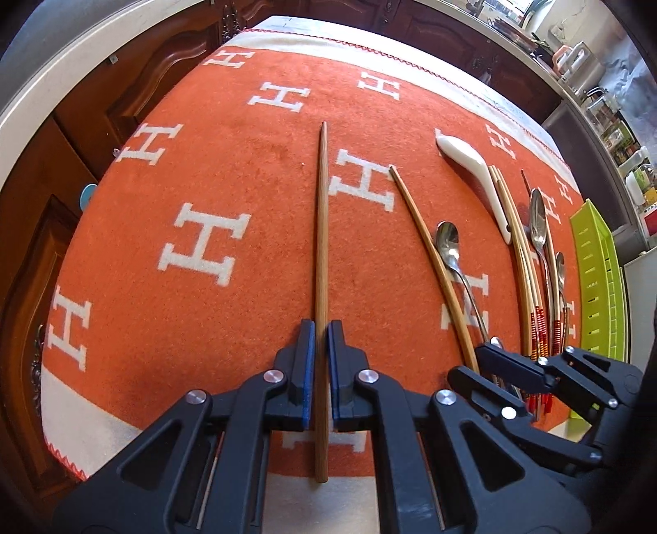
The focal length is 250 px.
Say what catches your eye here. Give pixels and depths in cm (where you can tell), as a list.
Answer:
- brown wooden chopstick (321, 255): 14.4 cm
- lime-green slotted tray (599, 287)

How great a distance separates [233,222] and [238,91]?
0.464 feet

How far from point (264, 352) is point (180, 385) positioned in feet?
0.168

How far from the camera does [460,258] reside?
0.165 meters

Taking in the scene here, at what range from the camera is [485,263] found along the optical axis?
0.168 m

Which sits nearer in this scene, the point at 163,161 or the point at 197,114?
the point at 163,161

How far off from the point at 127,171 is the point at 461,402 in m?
0.236

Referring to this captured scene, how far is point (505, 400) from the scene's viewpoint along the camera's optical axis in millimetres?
84

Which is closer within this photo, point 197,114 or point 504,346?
point 504,346

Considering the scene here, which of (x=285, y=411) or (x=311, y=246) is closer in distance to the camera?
(x=285, y=411)

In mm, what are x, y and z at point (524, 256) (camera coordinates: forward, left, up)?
(176, -185, 1)

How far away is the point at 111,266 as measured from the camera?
11.8 centimetres

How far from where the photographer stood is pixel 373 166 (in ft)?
0.585

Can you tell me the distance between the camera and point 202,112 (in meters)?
0.172

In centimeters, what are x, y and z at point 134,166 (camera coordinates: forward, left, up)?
(14.4, 14.3, 7.0)

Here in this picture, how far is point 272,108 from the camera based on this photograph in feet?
0.604

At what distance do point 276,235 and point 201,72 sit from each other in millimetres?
219

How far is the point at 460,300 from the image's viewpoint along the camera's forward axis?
15.3 cm
